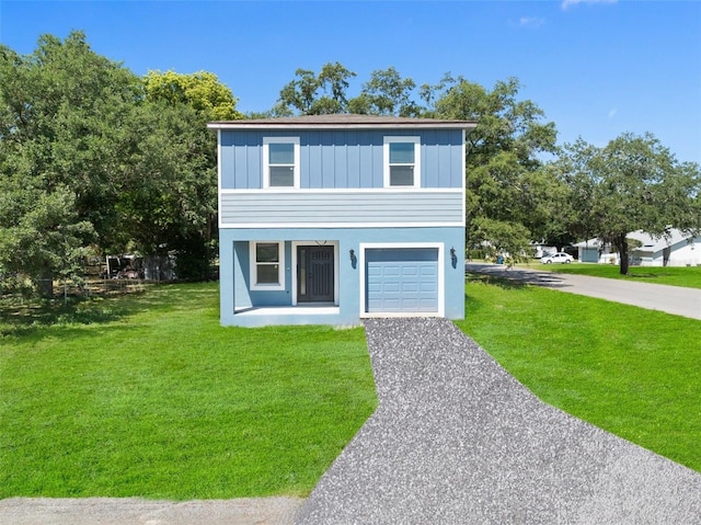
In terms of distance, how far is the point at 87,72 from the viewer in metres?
18.3

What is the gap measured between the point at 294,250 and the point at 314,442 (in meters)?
9.12

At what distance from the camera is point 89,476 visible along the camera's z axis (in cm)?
542

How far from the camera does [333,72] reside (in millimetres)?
33562

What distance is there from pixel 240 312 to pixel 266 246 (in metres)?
2.27

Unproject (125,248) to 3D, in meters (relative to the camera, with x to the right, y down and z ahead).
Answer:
(-15.81, -1.00, 35.19)

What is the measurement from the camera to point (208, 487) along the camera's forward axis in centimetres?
518

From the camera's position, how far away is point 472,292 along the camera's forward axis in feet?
69.4

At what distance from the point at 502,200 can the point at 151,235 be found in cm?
2062

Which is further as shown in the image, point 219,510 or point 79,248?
point 79,248

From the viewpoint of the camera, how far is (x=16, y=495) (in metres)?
5.09

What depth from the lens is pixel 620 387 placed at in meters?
8.26

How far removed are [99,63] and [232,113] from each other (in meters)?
13.6

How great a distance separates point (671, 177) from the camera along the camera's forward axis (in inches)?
1244

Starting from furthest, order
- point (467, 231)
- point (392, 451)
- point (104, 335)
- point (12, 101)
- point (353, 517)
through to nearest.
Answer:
point (467, 231)
point (12, 101)
point (104, 335)
point (392, 451)
point (353, 517)

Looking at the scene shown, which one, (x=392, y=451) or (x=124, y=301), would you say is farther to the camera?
(x=124, y=301)

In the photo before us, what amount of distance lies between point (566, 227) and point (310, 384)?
3055cm

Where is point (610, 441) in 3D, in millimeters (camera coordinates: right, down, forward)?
(3182, 2184, 6129)

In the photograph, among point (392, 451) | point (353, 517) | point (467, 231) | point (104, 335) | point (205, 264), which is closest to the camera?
point (353, 517)

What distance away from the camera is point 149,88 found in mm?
31391

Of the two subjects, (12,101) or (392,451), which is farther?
(12,101)

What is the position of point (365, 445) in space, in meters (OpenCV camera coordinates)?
(0.18, 2.23, 6.11)

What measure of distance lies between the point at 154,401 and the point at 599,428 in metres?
6.28
